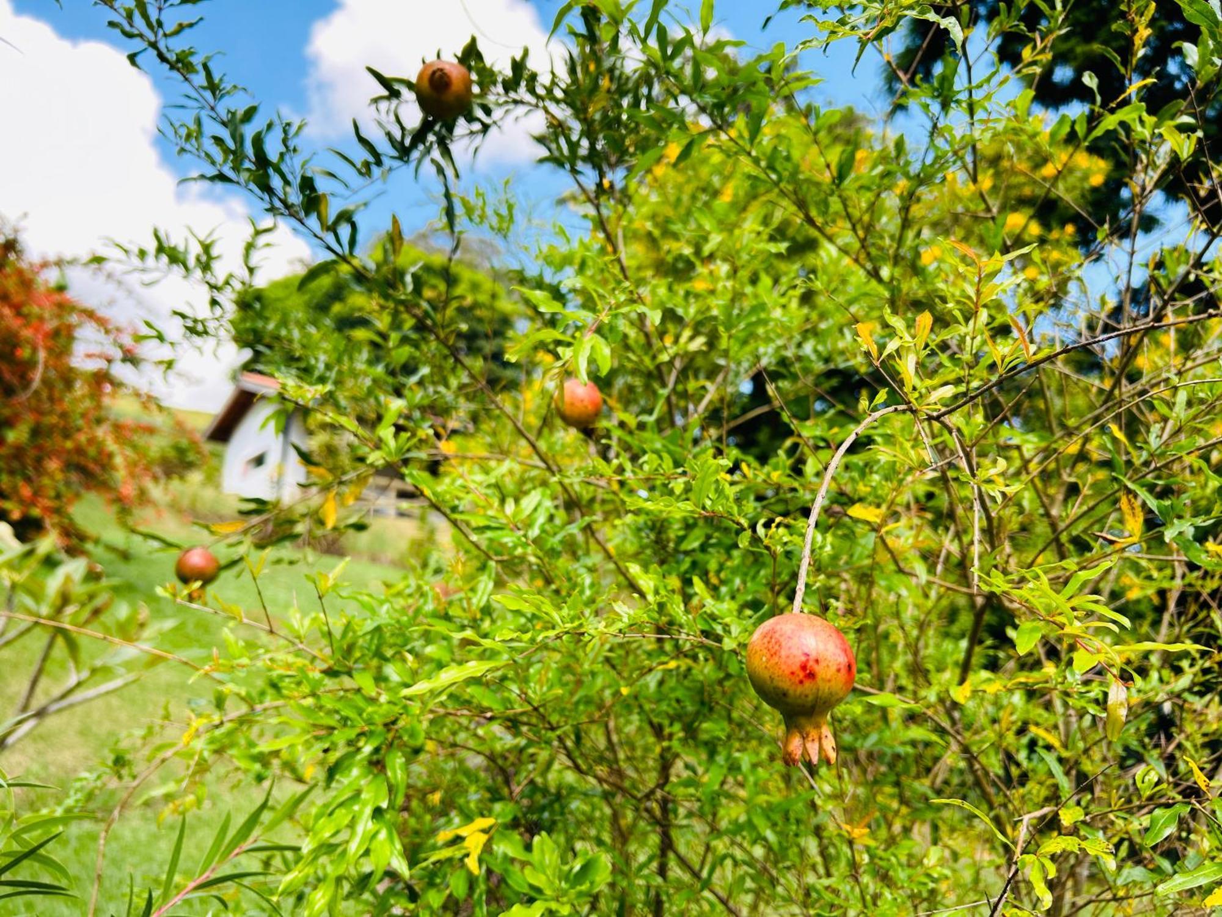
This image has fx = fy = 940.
As the crow flies, the curved branch at 822,495 to the ripe red pomegranate at 801,680 is 11.9 cm.
The picture puts the curved branch at 822,495 at a depth of 42.5 cm.
Seen from the camera, the ripe red pomegranate at 801,680 lies at a depth of 49.1 cm.
The 3D distance between the point at 779,659 and the point at 739,97 comes to 43.5 cm.
Along the camera's viewing axis, the point at 779,659 is 49.3 cm out.
